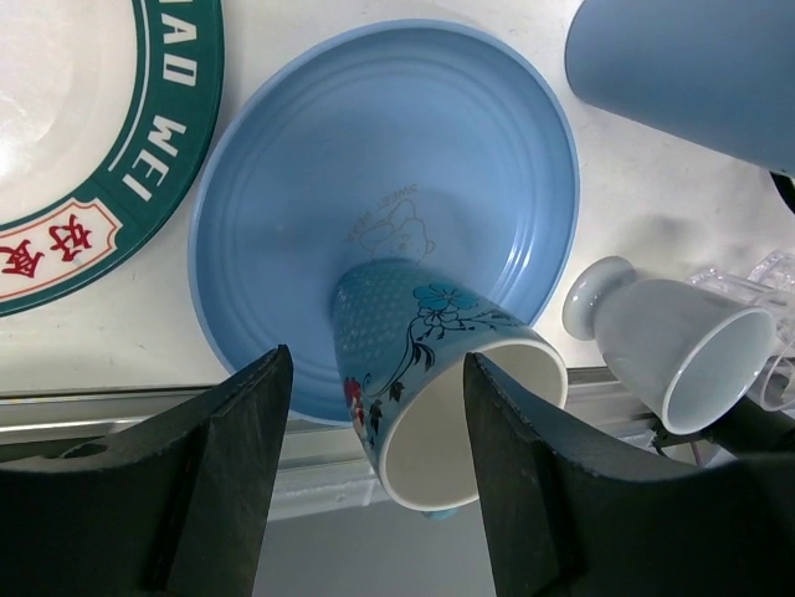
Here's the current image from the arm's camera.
To drag the blue tumbler near 697,69 toward the middle of the image, which side of it do you hold, left or right?
Answer: Left
If a cursor that belongs on the mug near 406,323 sat on the blue tumbler near 697,69 instead, which way would it be off, right or left?
Answer: Right
Would the mug near 406,323 have a bigger row number than the blue tumbler near 697,69 in an image array where row 0 is the top?
Answer: Yes
